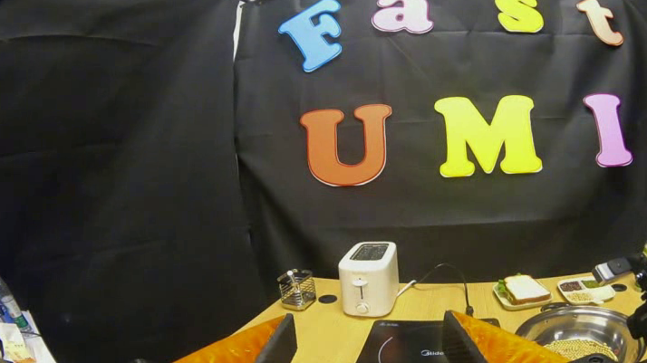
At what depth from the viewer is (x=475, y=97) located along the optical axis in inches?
31.42

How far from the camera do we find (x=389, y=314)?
621mm

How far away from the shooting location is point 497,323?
47.7 cm

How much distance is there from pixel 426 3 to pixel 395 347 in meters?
1.179

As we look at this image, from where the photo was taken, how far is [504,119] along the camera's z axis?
77.0 cm

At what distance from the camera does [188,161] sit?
2.768ft

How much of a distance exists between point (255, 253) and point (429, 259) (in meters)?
0.619

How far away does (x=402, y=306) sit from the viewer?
25.78 inches

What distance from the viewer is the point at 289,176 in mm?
980

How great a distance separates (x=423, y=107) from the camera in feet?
2.808

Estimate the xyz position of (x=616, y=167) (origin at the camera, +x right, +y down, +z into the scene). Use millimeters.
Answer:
(958, -77, 587)

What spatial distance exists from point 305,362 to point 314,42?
1089 mm

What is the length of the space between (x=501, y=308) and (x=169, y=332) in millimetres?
952

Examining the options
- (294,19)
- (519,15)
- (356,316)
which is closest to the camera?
(356,316)

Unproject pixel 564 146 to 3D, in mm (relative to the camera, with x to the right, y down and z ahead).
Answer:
(754, -144, 681)

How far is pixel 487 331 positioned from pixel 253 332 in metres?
0.113

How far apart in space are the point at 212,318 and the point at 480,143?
1.094 m

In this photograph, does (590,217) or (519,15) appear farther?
(519,15)

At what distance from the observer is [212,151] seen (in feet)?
3.011

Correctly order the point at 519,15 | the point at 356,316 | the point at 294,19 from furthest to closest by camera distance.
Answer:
the point at 294,19 → the point at 519,15 → the point at 356,316

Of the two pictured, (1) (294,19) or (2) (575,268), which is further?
(1) (294,19)

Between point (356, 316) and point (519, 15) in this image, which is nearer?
point (356, 316)

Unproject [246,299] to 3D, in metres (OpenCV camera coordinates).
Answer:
(-0.297, 0.477, 0.955)
